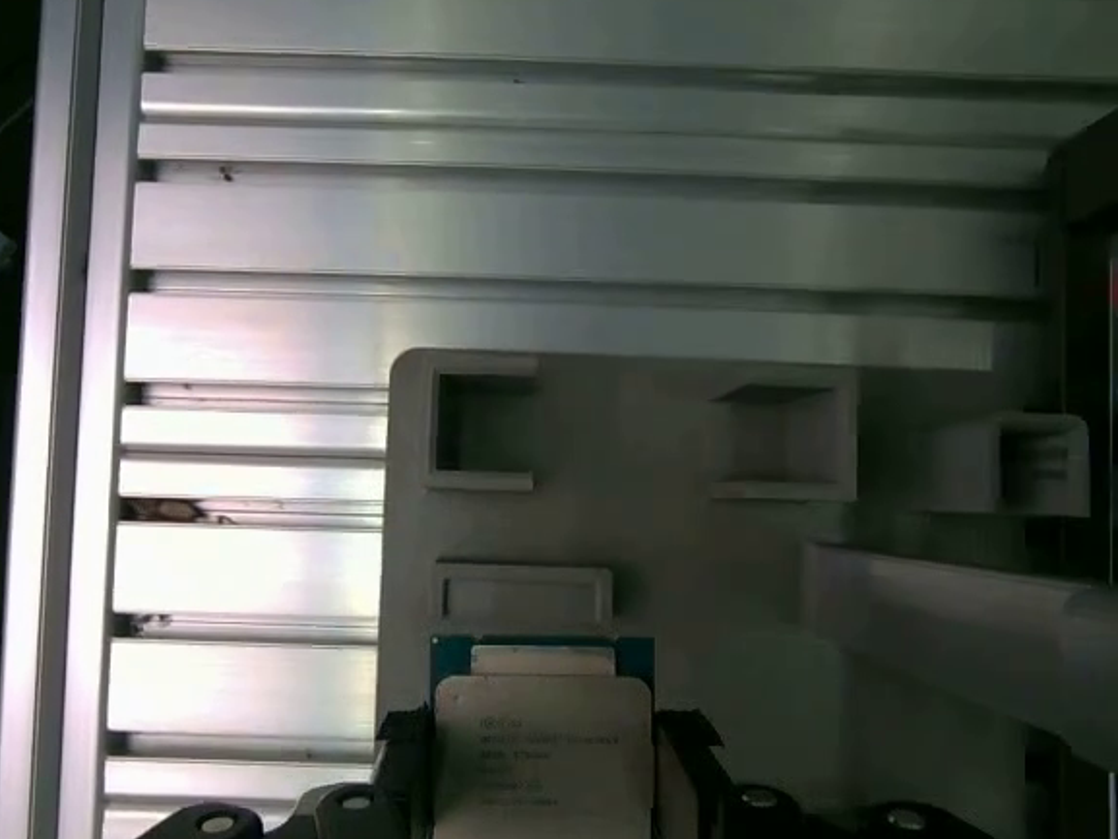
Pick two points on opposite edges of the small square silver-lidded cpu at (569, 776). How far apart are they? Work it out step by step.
Actual size ≈ 4.0 cm
Edges: (438, 776), (652, 776)
Apparent size = 652 − 438 = 214 px
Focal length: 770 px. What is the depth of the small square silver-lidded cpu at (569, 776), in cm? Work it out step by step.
Distance from the camera = focal length × actual size ÷ apparent size = 770 × 4.0 ÷ 214 = 14.4 cm
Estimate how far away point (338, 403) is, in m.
0.267
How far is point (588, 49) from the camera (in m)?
0.274
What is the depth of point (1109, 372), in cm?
24.7
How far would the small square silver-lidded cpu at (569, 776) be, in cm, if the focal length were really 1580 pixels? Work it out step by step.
Distance from the camera = focal length × actual size ÷ apparent size = 1580 × 4.0 ÷ 214 = 29.5 cm
